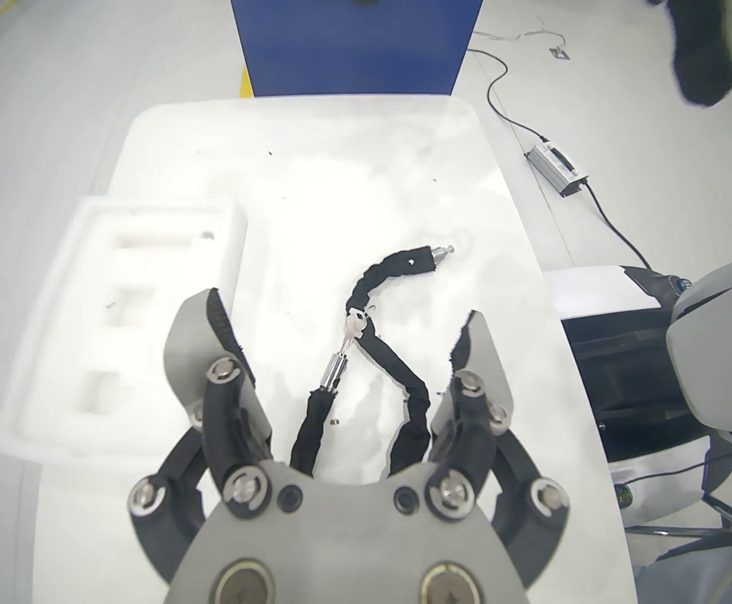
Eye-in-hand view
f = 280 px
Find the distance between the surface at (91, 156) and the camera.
118.3 cm.

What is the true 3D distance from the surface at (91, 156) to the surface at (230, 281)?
153.8 cm.

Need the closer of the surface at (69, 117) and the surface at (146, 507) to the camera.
The surface at (146, 507).

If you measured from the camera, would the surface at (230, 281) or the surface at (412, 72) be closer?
The surface at (230, 281).

